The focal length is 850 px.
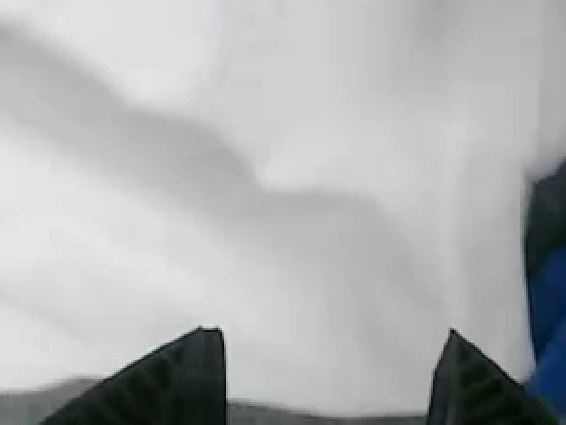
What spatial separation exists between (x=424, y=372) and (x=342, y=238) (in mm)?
43

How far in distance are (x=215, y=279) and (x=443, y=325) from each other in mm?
57

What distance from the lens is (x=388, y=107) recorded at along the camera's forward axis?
19.2 cm

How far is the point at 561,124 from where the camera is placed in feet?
0.632

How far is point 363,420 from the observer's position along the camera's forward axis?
223mm

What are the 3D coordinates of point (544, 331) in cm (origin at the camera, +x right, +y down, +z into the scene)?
(5.7, 2.6, 18.8)

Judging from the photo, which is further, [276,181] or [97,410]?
[276,181]

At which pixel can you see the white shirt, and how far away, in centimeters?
(132, 84), 19.0 centimeters

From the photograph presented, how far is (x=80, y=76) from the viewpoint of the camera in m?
0.190

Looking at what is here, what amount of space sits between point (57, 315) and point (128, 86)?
6.2 cm

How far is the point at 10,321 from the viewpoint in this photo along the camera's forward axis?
21.2 cm

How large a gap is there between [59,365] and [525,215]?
12.1cm

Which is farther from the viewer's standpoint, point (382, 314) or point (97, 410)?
point (382, 314)

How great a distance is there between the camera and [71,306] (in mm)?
211

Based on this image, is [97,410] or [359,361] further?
[359,361]

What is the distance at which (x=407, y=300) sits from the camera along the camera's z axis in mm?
210

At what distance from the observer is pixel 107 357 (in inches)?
8.50

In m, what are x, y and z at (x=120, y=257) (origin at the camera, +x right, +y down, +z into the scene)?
(-0.039, 0.011, 0.206)
